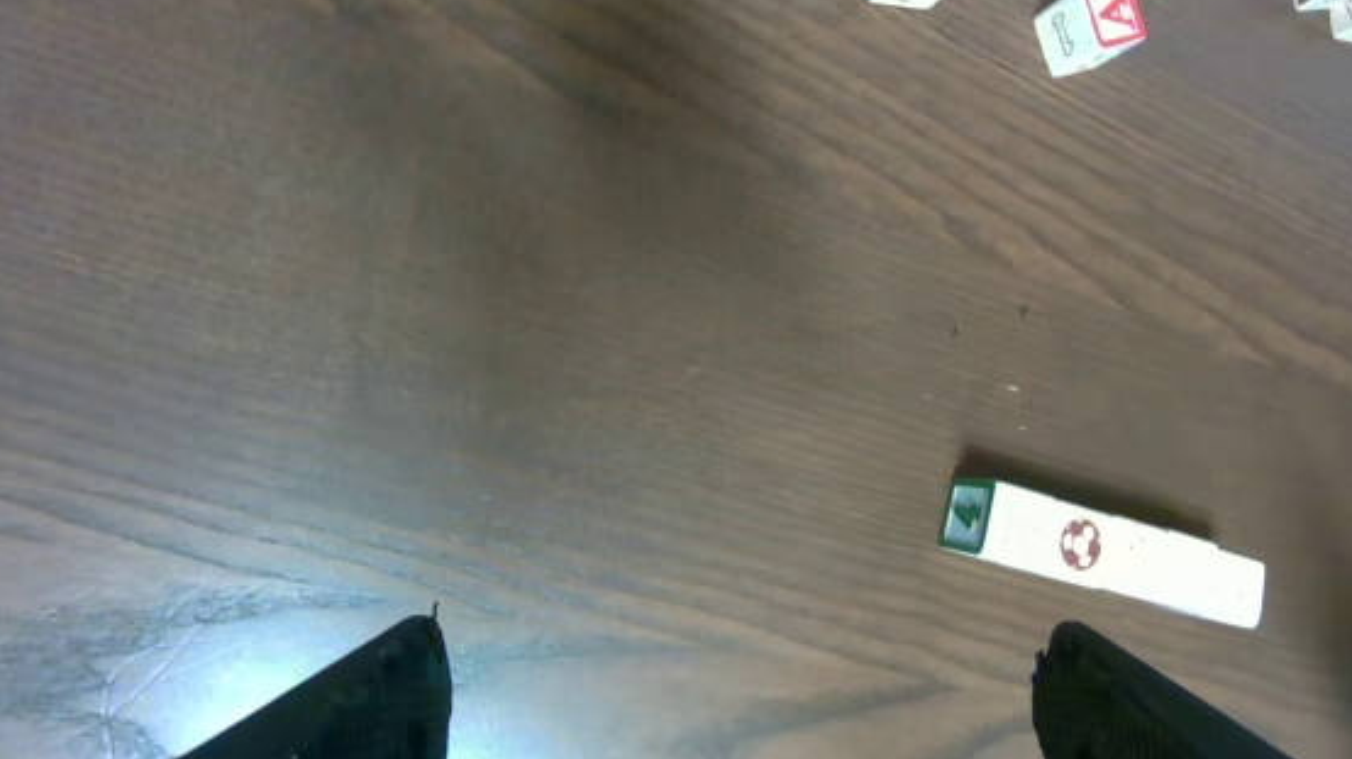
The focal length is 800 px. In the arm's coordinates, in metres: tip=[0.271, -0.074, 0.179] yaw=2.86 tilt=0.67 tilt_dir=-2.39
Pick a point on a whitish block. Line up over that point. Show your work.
Whitish block: at (1018, 528)
Where the gripper would land: (532, 533)
Offset right in the image ≈ 0.177 m
Offset up in the image ≈ 0.000 m
Image right, in the arm's axes = (cos(yaw), sin(yaw)) = (cos(2.86), sin(2.86)) = (-0.961, 0.278)
Image up, in the arm's axes = (-sin(yaw), cos(yaw)) = (-0.278, -0.961)
Move = offset right × image right + offset up × image up = 0.177 × (-0.961, 0.278) + 0.000 × (-0.278, -0.961) = (-0.170, 0.049) m
Goal = tip + move = (0.271, -0.074) + (-0.170, 0.049) = (0.101, -0.025) m
Length of the move = √((-0.170)² + 0.049²) = 0.177 m
Lined up before moving (within 0.02 m)? 0.177 ≥ 0.02, so no
